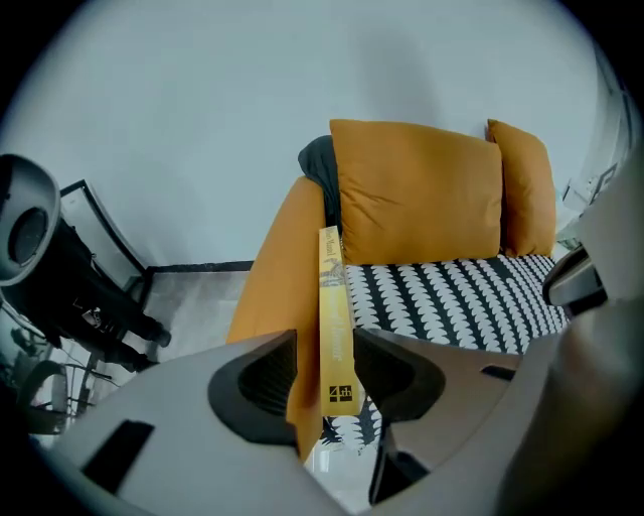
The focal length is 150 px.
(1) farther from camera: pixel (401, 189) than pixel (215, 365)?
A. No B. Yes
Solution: B. Yes
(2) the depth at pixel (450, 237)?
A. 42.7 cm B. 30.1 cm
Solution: B. 30.1 cm
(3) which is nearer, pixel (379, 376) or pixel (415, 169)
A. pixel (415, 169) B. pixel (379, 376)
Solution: B. pixel (379, 376)
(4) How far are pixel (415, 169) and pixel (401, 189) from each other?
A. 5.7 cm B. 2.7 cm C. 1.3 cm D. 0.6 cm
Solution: A. 5.7 cm
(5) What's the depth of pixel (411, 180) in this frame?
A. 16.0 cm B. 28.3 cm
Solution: B. 28.3 cm
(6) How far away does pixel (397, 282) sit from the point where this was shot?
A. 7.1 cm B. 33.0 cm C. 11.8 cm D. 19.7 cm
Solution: B. 33.0 cm
